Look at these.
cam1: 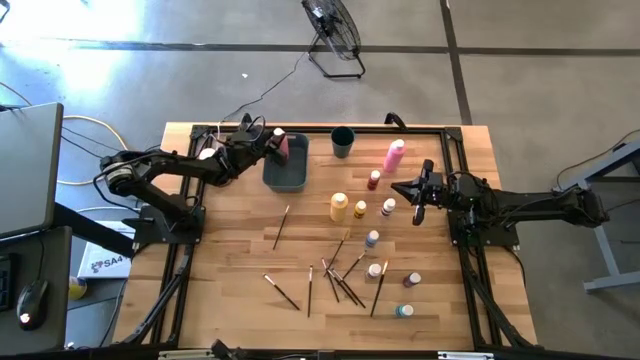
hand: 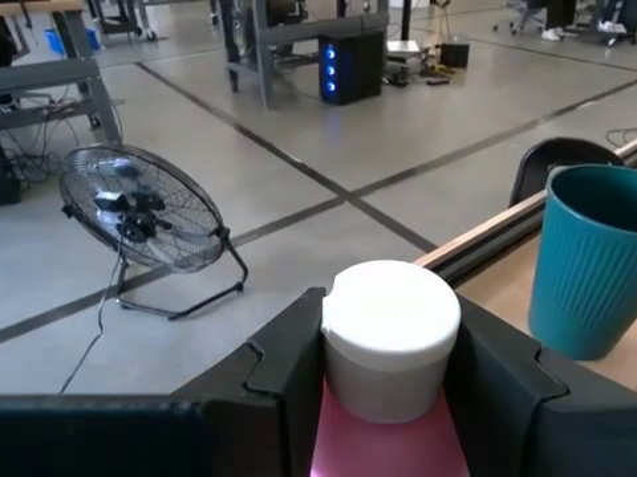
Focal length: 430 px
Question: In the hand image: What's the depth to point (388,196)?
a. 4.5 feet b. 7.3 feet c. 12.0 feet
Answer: b

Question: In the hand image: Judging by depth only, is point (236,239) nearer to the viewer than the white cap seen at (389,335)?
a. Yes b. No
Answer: b

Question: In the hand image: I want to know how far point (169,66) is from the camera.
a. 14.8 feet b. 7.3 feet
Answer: a

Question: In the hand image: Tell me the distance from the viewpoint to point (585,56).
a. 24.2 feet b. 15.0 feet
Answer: b

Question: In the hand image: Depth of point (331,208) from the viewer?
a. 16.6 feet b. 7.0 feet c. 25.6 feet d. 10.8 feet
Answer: b

